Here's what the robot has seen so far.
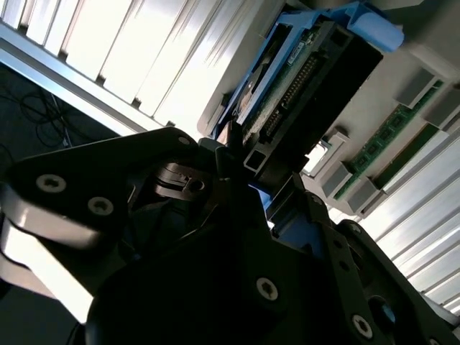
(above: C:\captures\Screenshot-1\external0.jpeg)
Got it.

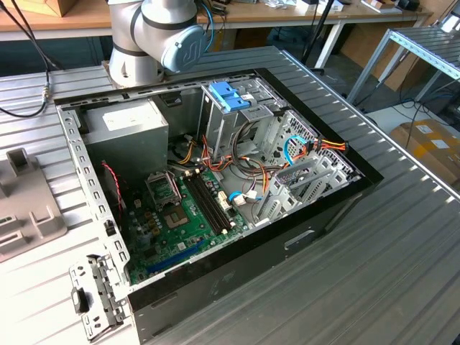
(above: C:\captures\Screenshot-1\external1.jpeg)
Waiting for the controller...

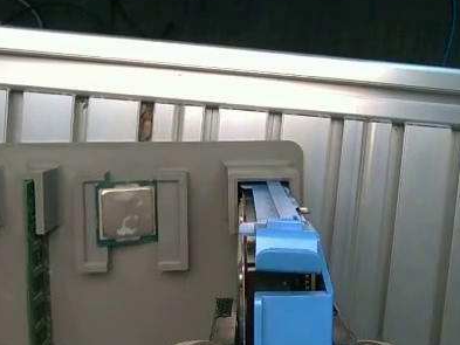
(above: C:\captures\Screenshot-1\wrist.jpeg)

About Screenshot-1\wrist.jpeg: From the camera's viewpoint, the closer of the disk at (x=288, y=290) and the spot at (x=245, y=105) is the disk at (x=288, y=290).
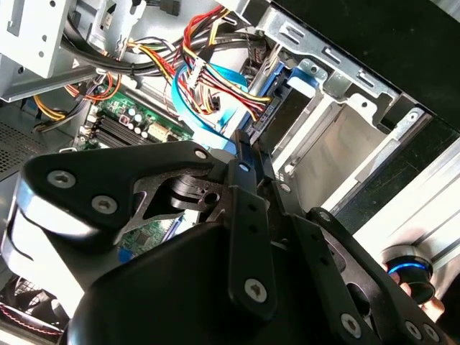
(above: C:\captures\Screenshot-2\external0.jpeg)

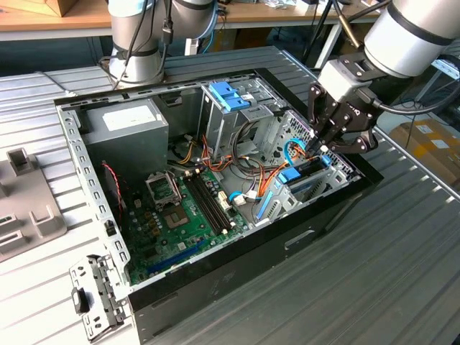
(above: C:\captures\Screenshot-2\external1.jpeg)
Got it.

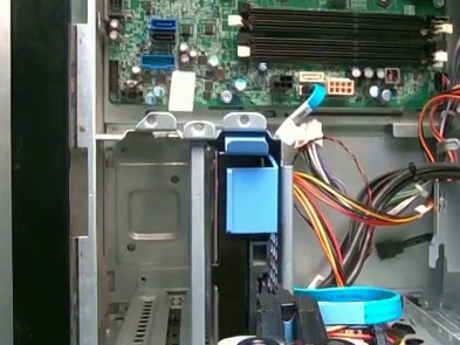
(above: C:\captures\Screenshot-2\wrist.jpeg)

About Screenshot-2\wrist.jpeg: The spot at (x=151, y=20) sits 31.3cm from the camera.
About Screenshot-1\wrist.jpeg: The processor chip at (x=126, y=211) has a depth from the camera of 27.5cm.
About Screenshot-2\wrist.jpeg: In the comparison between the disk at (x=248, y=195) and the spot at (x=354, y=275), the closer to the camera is the disk at (x=248, y=195).
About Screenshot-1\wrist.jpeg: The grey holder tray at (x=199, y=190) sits 28.1cm from the camera.
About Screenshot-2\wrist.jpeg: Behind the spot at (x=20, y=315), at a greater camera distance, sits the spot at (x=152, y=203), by 17.5cm.
